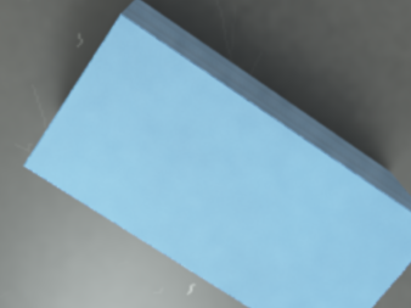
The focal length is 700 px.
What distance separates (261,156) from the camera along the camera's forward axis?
0.745 feet

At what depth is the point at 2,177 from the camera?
11.51 inches

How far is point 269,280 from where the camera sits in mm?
240

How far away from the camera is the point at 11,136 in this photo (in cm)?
28.7

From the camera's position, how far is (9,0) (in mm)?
271

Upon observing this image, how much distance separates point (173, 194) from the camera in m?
0.231

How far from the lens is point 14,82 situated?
28.1cm
